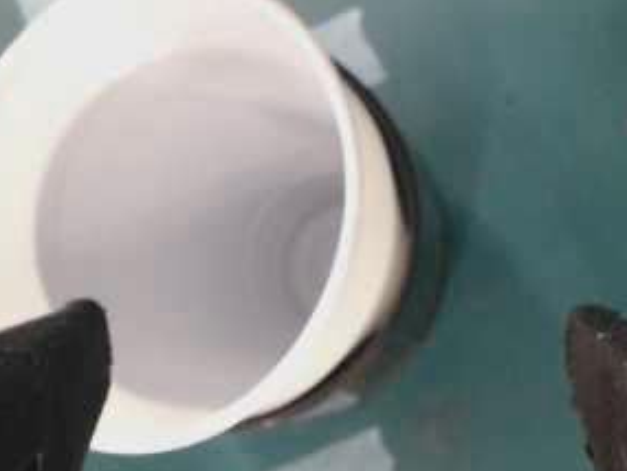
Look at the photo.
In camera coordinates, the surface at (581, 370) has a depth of 14.9 centimetres.
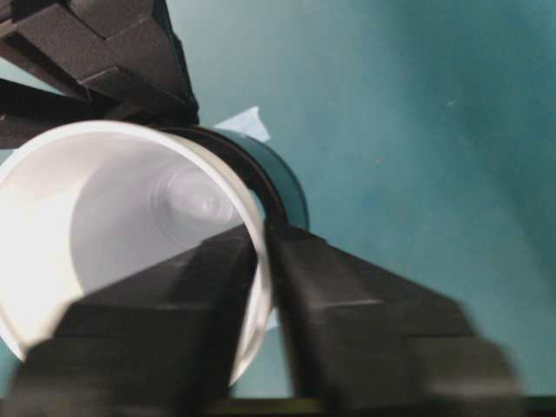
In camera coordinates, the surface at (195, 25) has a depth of 27.8 centimetres.
